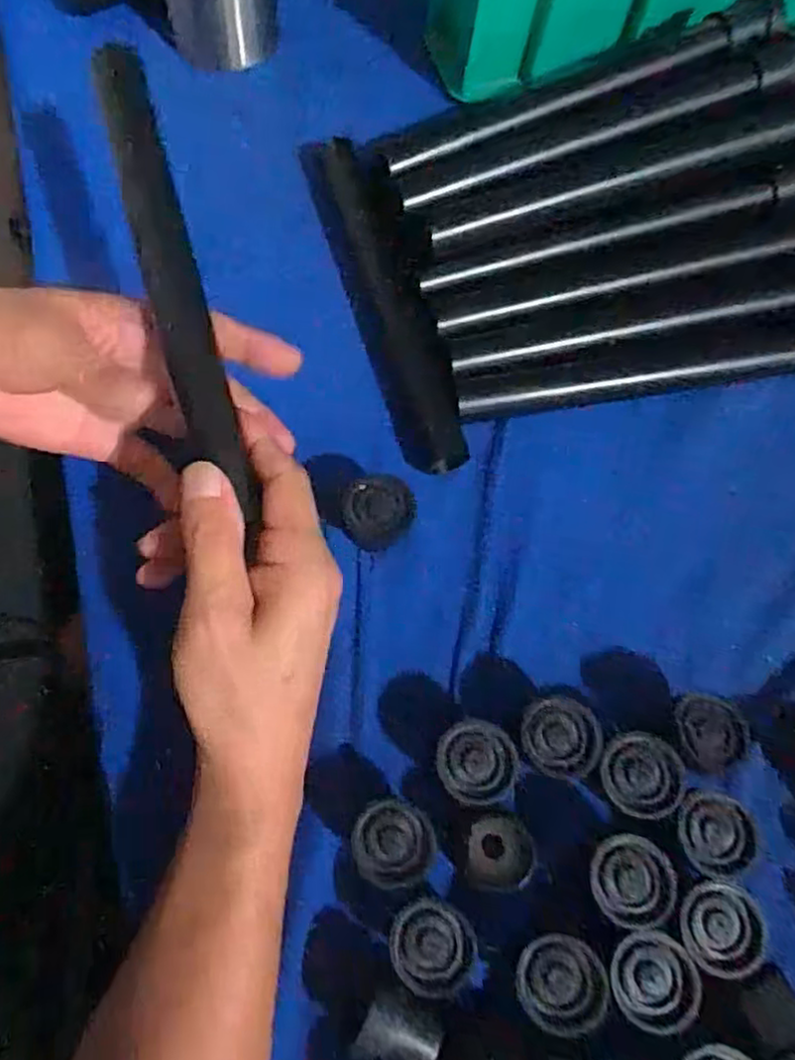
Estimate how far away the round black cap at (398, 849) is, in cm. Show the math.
Endpoints: (393, 798), (393, 889)
Physical size: about 4.1 cm
Size in the image = 889 - 798 = 91 px
Focal length: about 690 px
Depth = focal length * physical size / size in the image = 690 * 4.1 / 91 = 31.1 cm
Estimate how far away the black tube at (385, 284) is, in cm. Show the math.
Endpoints: (332, 139), (448, 471)
Physical size: about 20.3 cm
Size in the image = sqrt((448 - 332)^2 + (471 - 139)^2) = 352 px
Depth = focal length * physical size / size in the image = 690 * 20.3 / 352 = 39.8 cm
